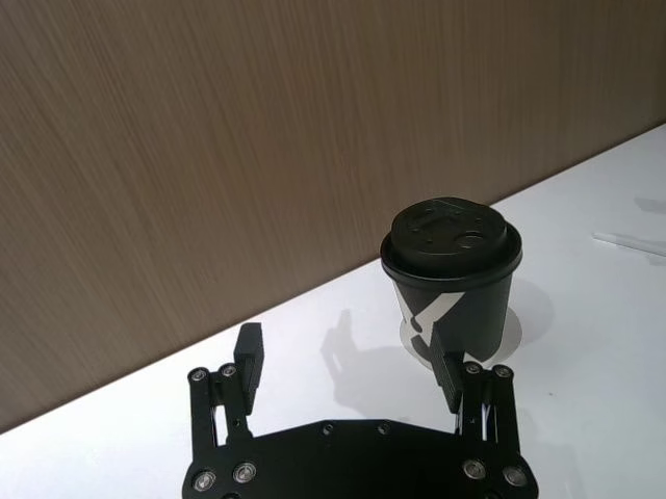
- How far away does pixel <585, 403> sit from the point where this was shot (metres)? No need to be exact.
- Approx. 0.25 m
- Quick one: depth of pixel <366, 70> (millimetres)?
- Approx. 362 mm
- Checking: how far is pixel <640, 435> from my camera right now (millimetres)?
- Approx. 229 mm
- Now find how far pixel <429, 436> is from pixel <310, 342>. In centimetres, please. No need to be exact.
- Approx. 24 cm
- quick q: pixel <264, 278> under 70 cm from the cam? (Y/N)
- Y
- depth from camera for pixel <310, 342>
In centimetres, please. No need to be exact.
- Approx. 35 cm
